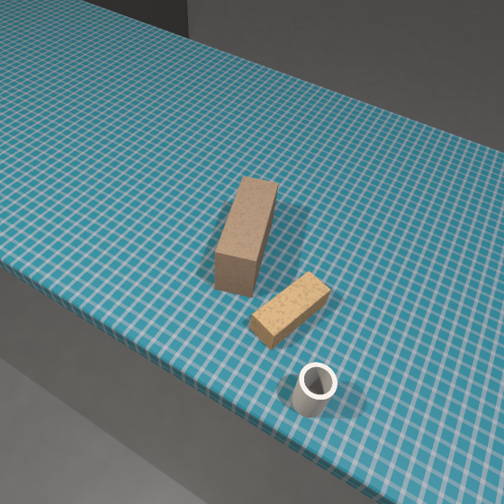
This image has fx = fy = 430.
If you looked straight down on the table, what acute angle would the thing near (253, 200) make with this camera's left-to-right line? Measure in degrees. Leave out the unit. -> 77
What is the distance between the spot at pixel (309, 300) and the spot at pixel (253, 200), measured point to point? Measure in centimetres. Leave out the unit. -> 13
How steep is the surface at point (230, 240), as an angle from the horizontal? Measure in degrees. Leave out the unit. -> 0
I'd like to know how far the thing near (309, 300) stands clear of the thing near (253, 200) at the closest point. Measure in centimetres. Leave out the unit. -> 3
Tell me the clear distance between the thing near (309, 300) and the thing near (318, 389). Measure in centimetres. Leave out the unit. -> 5
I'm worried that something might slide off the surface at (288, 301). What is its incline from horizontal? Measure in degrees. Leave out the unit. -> 0
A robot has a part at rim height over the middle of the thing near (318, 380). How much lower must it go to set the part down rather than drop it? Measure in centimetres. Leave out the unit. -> 5
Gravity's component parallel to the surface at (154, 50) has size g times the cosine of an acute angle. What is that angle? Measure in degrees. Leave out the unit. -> 90
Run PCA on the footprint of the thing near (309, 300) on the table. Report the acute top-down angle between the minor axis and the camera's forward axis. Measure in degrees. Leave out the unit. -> 42
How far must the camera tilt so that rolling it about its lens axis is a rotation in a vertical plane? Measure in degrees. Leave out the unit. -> 51
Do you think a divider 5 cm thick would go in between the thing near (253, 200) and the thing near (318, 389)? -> yes
